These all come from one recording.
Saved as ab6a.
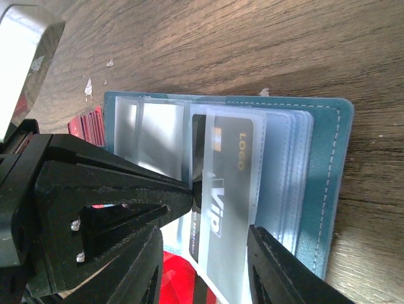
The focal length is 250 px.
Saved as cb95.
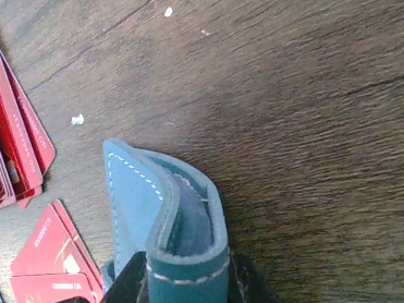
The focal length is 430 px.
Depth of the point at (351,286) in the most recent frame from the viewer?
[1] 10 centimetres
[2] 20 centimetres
1
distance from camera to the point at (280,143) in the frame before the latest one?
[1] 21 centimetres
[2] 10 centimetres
2
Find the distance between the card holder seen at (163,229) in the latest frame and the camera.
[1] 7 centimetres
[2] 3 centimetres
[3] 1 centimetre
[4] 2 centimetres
1
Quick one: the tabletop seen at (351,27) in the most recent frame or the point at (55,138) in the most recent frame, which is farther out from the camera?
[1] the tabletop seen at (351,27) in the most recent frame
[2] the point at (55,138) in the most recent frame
2
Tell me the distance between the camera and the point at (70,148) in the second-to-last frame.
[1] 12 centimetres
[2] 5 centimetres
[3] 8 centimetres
1
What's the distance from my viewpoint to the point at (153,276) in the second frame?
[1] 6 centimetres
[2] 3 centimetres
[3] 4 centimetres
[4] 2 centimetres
1
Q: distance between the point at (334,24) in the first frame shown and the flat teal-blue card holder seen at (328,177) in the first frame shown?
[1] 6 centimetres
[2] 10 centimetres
1
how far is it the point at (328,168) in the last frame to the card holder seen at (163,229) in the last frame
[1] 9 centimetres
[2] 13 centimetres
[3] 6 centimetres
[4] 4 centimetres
4
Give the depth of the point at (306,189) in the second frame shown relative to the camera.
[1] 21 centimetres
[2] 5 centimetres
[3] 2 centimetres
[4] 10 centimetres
4
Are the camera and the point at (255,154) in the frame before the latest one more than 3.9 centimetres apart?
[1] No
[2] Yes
2
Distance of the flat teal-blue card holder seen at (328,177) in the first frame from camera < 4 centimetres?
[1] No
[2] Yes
1
